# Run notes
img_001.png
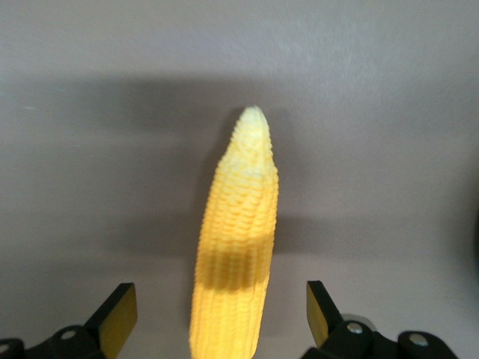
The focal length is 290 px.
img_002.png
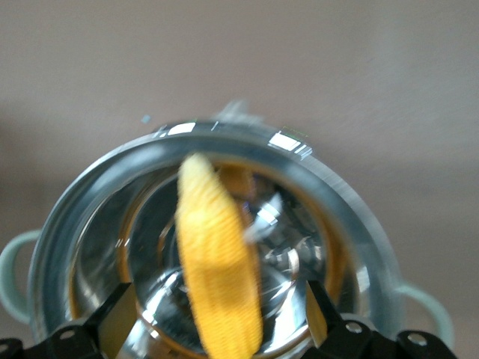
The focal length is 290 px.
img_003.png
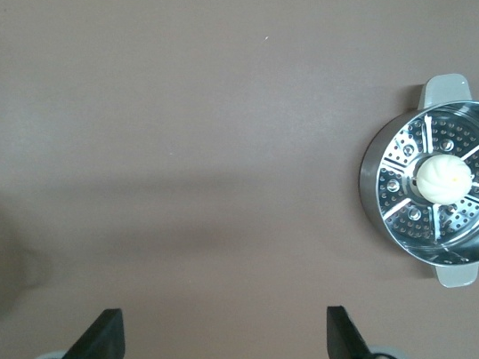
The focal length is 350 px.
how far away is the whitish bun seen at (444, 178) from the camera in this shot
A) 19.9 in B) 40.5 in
A)
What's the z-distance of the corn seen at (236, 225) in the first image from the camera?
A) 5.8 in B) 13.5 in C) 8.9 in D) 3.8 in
A)
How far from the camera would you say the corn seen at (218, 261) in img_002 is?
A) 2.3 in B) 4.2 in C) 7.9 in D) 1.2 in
C)
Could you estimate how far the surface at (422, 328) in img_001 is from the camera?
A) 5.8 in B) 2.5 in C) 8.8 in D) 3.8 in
C)
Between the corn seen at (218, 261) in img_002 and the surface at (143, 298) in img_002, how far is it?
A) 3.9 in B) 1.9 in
A)
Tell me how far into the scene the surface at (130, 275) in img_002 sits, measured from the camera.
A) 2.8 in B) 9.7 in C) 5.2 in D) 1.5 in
B)
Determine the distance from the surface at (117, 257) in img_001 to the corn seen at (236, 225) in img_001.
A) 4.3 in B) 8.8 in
A)
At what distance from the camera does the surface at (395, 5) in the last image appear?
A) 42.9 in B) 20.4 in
B)
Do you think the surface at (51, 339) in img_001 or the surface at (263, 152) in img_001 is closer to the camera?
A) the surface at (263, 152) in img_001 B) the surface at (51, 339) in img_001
B)
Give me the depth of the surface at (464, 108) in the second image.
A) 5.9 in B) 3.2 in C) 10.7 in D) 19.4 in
C)
